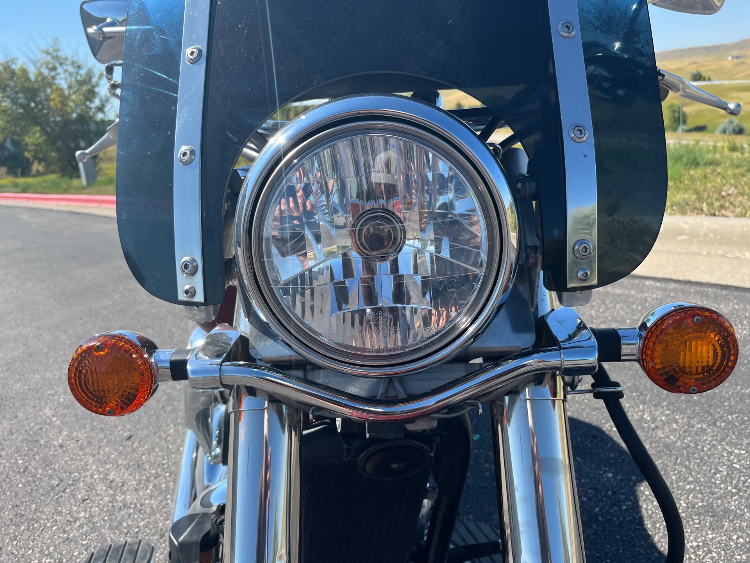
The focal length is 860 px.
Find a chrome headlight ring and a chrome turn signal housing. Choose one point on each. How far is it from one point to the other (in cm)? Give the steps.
Chrome headlight ring: pixel (388, 126), depth ≈ 60.9 cm
Chrome turn signal housing: pixel (687, 347), depth ≈ 66.2 cm
Offset in the image plane ≈ 28.2 cm
Depth offset = 66.2 - 60.9 = 5.3 cm
Total distance = sqrt(offset in the image plane^2 + depth offset^2) = sqrt(28.2^2 + 5.3^2) = 28.7 cm
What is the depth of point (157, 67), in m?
0.714
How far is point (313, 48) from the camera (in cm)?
68.9
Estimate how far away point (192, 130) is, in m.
0.686
